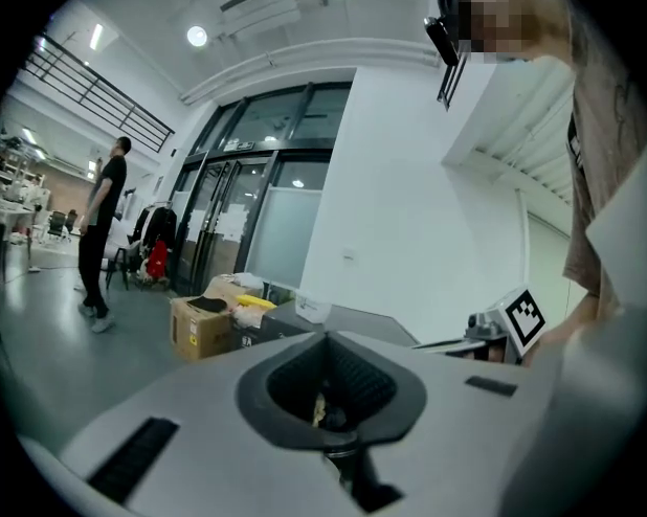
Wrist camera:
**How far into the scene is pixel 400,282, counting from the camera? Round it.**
roughly 4 ft

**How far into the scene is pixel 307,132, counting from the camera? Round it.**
roughly 7 ft

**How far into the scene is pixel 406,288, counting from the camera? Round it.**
roughly 4 ft

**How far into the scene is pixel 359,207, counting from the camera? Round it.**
roughly 5 ft

